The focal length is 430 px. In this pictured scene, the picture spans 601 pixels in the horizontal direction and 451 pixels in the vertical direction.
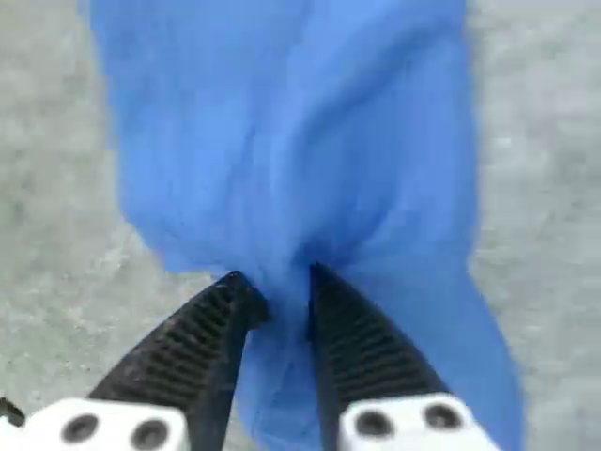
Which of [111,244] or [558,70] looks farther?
[111,244]

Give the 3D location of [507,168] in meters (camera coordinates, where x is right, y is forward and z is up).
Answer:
(0.061, 0.122, 0.015)

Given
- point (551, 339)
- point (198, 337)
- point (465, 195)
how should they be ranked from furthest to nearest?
1. point (551, 339)
2. point (465, 195)
3. point (198, 337)

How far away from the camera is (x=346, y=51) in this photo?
0.105m

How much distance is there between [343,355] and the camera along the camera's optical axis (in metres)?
0.094

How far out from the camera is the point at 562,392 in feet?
0.523

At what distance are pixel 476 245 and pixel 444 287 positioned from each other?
1.6cm

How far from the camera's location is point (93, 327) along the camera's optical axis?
0.154 meters

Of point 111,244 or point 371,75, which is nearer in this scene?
point 371,75

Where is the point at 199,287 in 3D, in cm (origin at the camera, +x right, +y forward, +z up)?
(-3.2, 14.4, -2.3)

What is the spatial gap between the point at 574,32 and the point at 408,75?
4.3 centimetres

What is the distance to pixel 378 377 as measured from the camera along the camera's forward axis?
0.087 meters

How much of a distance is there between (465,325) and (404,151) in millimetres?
63

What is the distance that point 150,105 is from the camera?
0.117 metres

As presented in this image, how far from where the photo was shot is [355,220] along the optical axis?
0.124 meters

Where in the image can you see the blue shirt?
(290, 142)

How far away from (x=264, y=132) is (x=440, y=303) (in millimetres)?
76

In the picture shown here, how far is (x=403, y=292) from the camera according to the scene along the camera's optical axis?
133 mm
